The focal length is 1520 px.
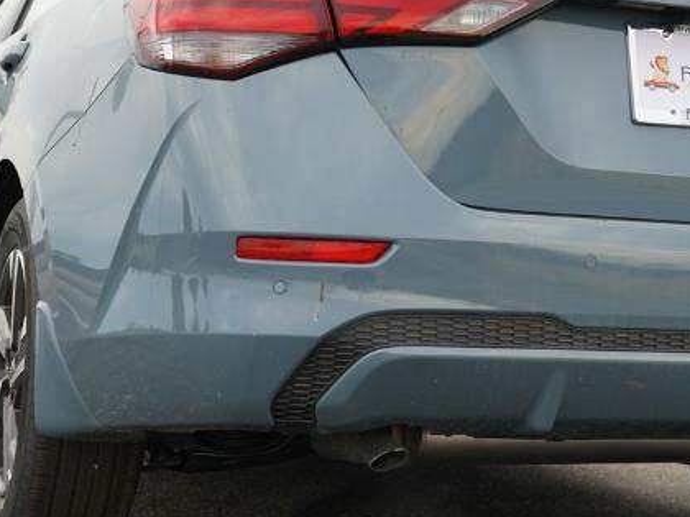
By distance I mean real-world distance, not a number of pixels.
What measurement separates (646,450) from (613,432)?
29 cm

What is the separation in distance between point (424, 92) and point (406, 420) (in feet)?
1.86

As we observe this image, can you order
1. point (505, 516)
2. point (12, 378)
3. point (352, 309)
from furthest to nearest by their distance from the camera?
1. point (505, 516)
2. point (12, 378)
3. point (352, 309)

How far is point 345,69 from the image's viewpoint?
8.59 ft

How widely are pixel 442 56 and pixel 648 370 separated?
0.66 m

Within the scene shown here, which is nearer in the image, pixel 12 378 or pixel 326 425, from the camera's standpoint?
pixel 326 425

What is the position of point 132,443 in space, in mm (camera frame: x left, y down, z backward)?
(424, 370, -3096)

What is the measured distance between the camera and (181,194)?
264 centimetres

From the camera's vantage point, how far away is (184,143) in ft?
8.69

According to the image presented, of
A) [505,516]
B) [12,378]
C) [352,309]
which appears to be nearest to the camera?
[352,309]

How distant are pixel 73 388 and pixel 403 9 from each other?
0.92 metres

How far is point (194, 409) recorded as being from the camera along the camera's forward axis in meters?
2.66

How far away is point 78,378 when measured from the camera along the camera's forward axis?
9.27 feet

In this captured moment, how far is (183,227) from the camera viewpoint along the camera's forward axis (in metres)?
2.63

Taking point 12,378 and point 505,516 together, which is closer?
point 12,378

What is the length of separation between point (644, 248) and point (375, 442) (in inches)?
23.2

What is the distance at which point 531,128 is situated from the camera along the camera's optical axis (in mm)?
2657

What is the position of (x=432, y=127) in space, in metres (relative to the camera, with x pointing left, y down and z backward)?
(-0.15, -0.23, -2.62)

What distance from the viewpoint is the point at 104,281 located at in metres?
2.77

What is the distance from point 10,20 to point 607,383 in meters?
2.67

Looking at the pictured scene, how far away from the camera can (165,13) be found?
2.73 meters

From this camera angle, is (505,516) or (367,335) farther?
(505,516)

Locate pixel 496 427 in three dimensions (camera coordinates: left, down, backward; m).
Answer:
(-0.27, 0.30, -2.68)
